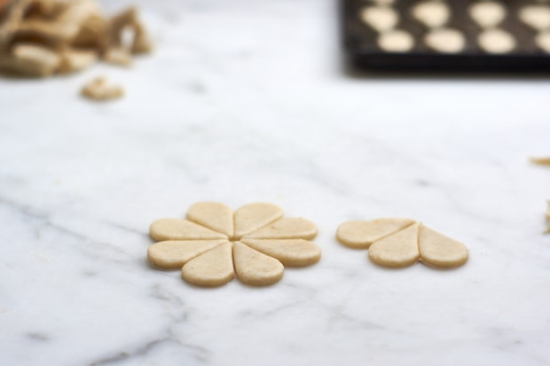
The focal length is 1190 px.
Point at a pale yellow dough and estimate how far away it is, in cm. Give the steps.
Position in the image: (368, 230)
Opposite edges: (337, 237), (413, 221)
Apparent span = sqrt((413 - 337)**2 + (237 - 221)**2) = 78 px
Real span ~ 4.1 cm
Depth = focal length * real span / apparent span = 1190 * 4.1 / 78 = 62.6 cm
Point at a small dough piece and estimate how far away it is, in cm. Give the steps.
Position in the image: (287, 251)
Opposite edges: (242, 241), (320, 256)
Apparent span = sqrt((320 - 242)**2 + (256 - 241)**2) = 79 px
Real span ~ 4.0 cm
Depth = focal length * real span / apparent span = 1190 * 4.0 / 79 = 60.3 cm
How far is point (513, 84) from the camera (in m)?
0.809
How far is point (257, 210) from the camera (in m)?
0.644
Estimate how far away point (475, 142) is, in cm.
72.9
